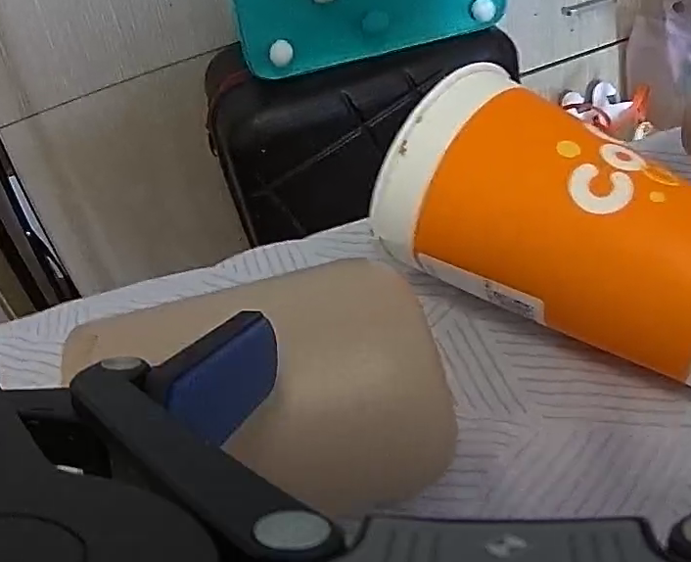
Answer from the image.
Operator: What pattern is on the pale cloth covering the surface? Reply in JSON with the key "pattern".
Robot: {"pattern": "thin grey lines"}
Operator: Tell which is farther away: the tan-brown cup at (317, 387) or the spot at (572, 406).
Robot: spot at (572, 406)
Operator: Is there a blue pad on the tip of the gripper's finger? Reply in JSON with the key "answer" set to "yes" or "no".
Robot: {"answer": "yes"}
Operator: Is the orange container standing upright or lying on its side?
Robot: Lying on its side
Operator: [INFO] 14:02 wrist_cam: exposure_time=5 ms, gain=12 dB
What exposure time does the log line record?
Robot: 5 ms
